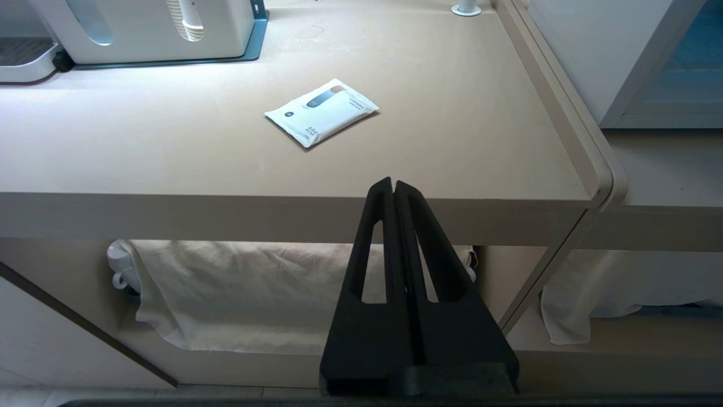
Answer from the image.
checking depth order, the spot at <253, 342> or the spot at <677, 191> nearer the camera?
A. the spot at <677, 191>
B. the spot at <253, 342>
A. the spot at <677, 191>
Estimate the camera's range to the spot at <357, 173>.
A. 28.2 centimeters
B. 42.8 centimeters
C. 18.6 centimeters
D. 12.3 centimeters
B. 42.8 centimeters
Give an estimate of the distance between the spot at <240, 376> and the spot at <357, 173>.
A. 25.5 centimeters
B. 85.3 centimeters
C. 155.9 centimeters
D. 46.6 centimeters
B. 85.3 centimeters
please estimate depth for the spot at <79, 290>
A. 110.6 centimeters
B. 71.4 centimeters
B. 71.4 centimeters
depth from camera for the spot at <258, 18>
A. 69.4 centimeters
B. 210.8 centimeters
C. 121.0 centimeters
A. 69.4 centimeters
